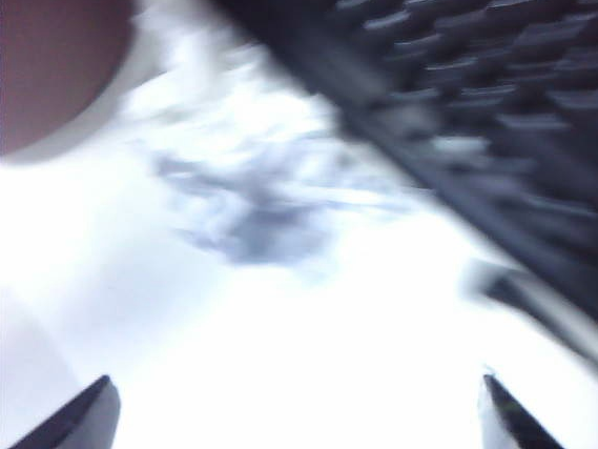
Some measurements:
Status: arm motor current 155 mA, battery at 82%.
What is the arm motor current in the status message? The arm motor current is 155 mA.
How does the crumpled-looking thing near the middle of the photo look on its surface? It has blurry, uneven patches of grey and white.
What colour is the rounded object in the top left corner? It is a dark reddish brown.
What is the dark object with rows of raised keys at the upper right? A keyboard.
Sideways adjustment for the keyboard at pixel column 493, row 82 in cm? Number only. Use signs: + is right. 6.8
